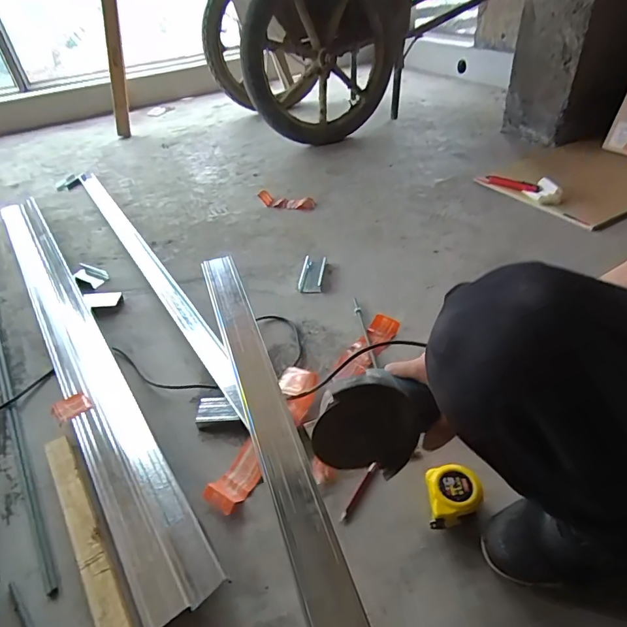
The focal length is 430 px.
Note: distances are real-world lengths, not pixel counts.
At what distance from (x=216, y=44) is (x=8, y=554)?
1992 mm

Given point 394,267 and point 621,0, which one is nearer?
point 394,267

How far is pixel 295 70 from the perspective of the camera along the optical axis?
2.36 meters

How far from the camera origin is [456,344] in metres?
0.26

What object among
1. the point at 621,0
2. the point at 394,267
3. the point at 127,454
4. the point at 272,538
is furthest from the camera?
the point at 621,0

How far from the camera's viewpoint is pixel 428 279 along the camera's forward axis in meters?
0.94

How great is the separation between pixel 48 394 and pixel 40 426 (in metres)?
0.06

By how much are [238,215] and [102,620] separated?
0.97 metres

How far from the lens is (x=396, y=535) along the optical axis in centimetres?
54.2

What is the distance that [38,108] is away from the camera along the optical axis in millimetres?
2040

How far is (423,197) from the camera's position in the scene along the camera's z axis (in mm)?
1241

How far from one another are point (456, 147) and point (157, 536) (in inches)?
57.91

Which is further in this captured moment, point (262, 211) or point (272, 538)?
point (262, 211)

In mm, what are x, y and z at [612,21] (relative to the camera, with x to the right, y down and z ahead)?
(817, -799, 1173)

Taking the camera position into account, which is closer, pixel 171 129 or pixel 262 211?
pixel 262 211

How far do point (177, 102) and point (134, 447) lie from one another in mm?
2057

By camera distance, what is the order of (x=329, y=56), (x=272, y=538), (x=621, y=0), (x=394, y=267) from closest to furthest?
(x=272, y=538)
(x=394, y=267)
(x=621, y=0)
(x=329, y=56)

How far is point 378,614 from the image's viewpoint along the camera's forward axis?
0.48 metres

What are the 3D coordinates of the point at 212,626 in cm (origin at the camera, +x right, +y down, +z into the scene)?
(-11.4, 35.2, 48.3)

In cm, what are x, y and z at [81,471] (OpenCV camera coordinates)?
(-33.9, 23.0, 62.6)

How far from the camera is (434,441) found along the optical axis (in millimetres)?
460

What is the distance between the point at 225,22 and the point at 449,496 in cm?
210.1

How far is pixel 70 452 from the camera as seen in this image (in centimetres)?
65.3
